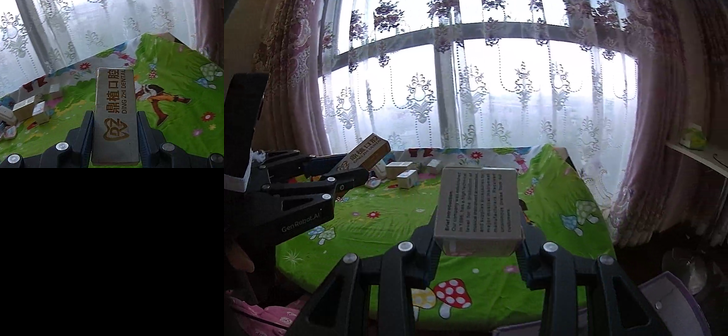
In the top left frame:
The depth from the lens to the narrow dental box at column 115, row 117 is 0.110 meters.
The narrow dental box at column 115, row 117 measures 0.030 meters across.
